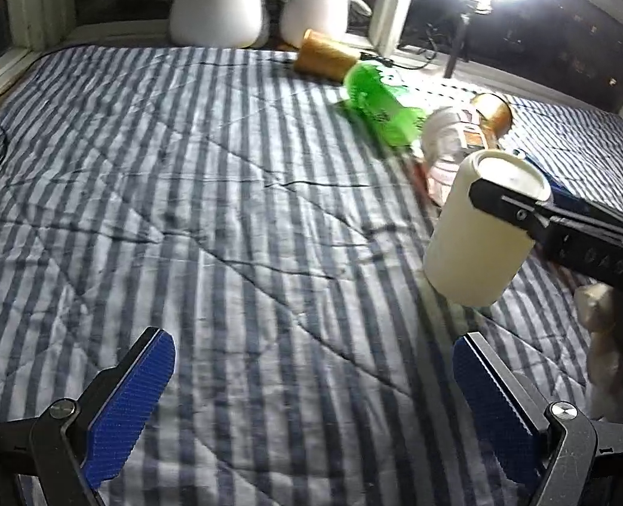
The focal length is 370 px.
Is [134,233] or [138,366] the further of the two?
[134,233]

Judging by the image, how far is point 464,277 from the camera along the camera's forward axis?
0.806 ft

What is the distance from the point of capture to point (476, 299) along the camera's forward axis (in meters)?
0.26

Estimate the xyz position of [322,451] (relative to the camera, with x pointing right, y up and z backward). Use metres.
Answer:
(0.006, -0.120, -0.199)

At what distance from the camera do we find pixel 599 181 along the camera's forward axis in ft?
1.61

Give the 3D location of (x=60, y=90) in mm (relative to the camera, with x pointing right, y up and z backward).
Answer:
(-365, 227, -401)

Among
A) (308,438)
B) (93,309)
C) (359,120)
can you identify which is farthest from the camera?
(359,120)

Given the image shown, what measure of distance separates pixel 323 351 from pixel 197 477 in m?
0.12

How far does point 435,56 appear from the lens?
2.074ft

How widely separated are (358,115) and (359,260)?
242 millimetres

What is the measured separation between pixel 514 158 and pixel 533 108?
0.56m

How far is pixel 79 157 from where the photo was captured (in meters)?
0.32

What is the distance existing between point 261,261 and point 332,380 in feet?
0.34

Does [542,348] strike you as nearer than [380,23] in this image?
Yes

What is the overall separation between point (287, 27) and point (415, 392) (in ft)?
1.97

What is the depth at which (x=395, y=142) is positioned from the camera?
0.41 metres

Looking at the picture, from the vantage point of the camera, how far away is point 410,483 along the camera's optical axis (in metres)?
0.19

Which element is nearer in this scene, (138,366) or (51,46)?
(138,366)

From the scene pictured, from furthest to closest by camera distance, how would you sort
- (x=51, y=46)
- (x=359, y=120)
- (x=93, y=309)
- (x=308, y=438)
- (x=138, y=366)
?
(x=51, y=46) > (x=359, y=120) > (x=93, y=309) > (x=308, y=438) > (x=138, y=366)

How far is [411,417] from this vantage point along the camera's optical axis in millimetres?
218

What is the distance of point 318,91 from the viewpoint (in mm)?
481

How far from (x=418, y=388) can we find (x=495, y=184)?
0.14 meters

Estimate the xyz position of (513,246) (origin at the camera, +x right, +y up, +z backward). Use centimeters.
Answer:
(13.1, 0.2, -21.4)
